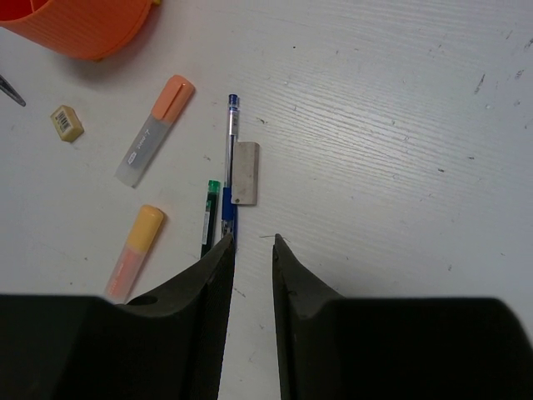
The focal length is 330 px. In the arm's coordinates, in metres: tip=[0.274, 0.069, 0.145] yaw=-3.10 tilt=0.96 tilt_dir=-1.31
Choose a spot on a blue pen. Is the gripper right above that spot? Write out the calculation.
Blue pen: pixel (228, 208)
Where the gripper would land: (307, 231)
Gap right in the image ≈ -0.070 m
Gap up in the image ≈ 0.020 m
Image right, in the arm's axes = (cos(yaw), sin(yaw)) = (cos(-3.10), sin(-3.10)) = (-0.999, -0.042)
Image up, in the arm's axes = (-sin(yaw), cos(yaw)) = (0.042, -0.999)
Move = gap right × image right + gap up × image up = -0.070 × (-0.999, -0.042) + 0.020 × (0.042, -0.999) = (0.071, -0.017) m
New position = tip + move = (0.274, 0.069) + (0.071, -0.017) = (0.345, 0.052) m
Distance to move = √(0.071² + (-0.017)²) = 0.073 m
Lined up (within 0.02 m)? 0.073 ≥ 0.02, so no
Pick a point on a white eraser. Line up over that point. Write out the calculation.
White eraser: pixel (245, 177)
Where the gripper would land: (307, 231)
Gap right in the image ≈ -0.053 m
Gap up in the image ≈ 0.047 m
Image right, in the arm's axes = (cos(yaw), sin(yaw)) = (cos(-3.10), sin(-3.10)) = (-0.999, -0.042)
Image up, in the arm's axes = (-sin(yaw), cos(yaw)) = (0.042, -0.999)
Move = gap right × image right + gap up × image up = -0.053 × (-0.999, -0.042) + 0.047 × (0.042, -0.999) = (0.055, -0.045) m
New position = tip + move = (0.274, 0.069) + (0.055, -0.045) = (0.329, 0.024) m
Distance to move = √(0.055² + (-0.045)²) = 0.071 m
Lined up before the move (within 0.02 m)? 0.071 ≥ 0.02, so no
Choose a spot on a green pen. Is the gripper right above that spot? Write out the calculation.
Green pen: pixel (210, 217)
Where the gripper would land: (307, 231)
Gap right in the image ≈ -0.089 m
Gap up in the image ≈ 0.012 m
Image right, in the arm's axes = (cos(yaw), sin(yaw)) = (cos(-3.10), sin(-3.10)) = (-0.999, -0.042)
Image up, in the arm's axes = (-sin(yaw), cos(yaw)) = (0.042, -0.999)
Move = gap right × image right + gap up × image up = -0.089 × (-0.999, -0.042) + 0.012 × (0.042, -0.999) = (0.089, -0.008) m
New position = tip + move = (0.274, 0.069) + (0.089, -0.008) = (0.363, 0.061) m
Distance to move = √(0.089² + (-0.008)²) = 0.089 m
Lined up (within 0.02 m)? 0.089 ≥ 0.02, so no
